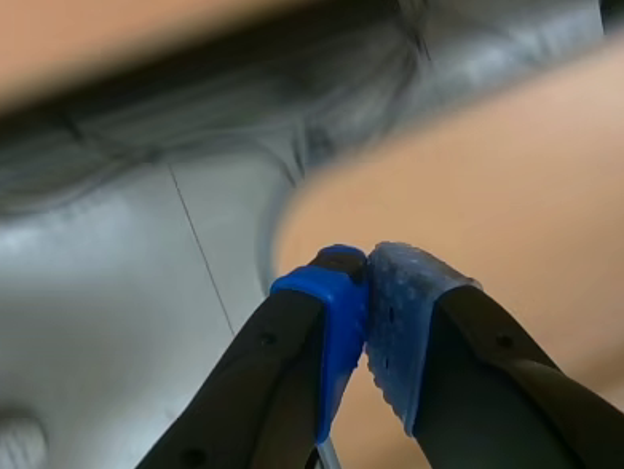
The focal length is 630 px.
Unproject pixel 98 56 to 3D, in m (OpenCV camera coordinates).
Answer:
(-0.102, -0.085, 0.300)

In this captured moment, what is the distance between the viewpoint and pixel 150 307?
1001mm

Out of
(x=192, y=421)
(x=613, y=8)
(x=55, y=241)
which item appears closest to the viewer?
(x=192, y=421)

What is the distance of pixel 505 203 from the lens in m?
0.301

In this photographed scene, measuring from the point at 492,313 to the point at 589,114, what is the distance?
23.3 cm

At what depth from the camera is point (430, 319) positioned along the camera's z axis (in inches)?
4.11

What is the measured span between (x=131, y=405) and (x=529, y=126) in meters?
0.898

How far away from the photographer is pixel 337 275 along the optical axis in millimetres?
116

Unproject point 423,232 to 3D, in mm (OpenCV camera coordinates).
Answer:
(54, -1, 302)

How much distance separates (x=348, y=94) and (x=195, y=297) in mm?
748

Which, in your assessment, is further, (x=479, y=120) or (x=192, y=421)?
(x=479, y=120)

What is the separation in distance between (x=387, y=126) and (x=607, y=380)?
168 millimetres

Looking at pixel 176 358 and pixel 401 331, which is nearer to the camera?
pixel 401 331

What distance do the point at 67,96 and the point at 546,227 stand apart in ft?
0.799

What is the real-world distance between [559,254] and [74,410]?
3.061ft

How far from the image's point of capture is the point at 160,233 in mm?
973

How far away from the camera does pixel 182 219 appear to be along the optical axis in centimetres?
96.9

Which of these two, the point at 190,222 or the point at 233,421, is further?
the point at 190,222

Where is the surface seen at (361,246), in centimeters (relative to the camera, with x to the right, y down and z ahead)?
(2.4, 0.6, 30.3)

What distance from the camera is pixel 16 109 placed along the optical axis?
314 mm

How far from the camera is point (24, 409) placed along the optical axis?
102.8 cm

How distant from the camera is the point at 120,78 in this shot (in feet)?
1.018

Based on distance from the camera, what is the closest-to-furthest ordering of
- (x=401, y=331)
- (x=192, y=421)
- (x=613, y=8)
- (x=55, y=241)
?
(x=192, y=421)
(x=401, y=331)
(x=613, y=8)
(x=55, y=241)
